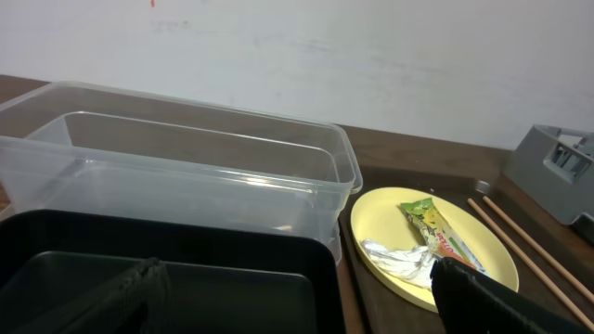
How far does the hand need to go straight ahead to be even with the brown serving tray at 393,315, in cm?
11.3 cm
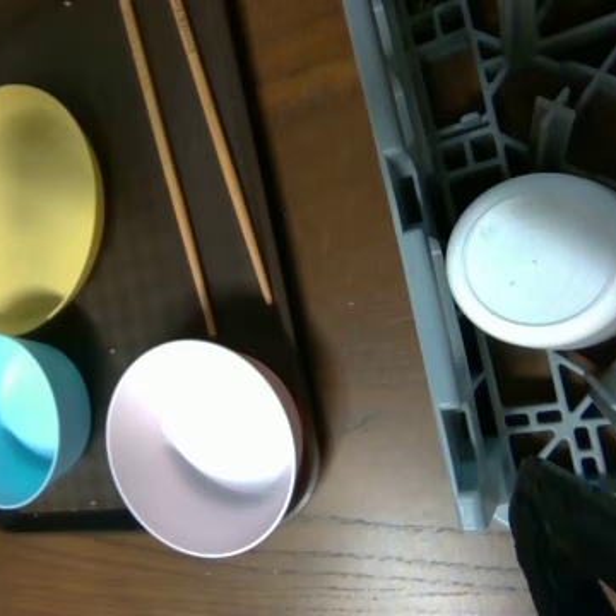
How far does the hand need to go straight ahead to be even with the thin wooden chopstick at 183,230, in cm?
26.9 cm
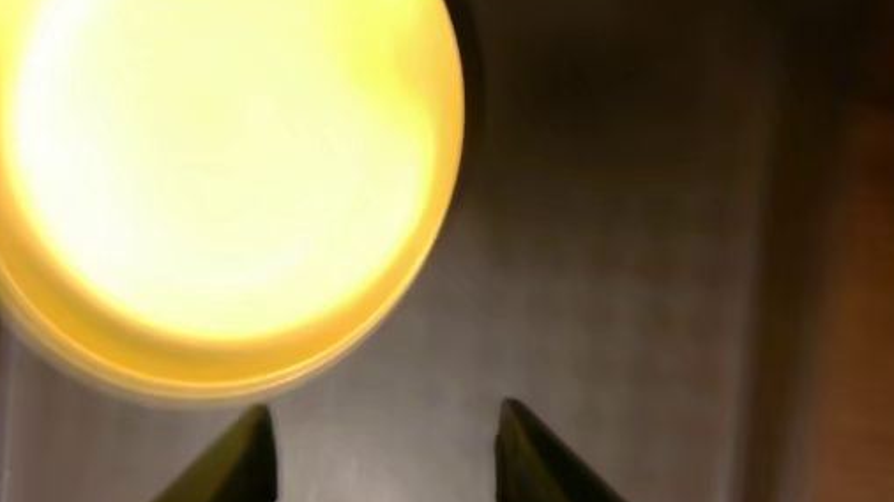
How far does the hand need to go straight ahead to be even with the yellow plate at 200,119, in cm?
13.2 cm
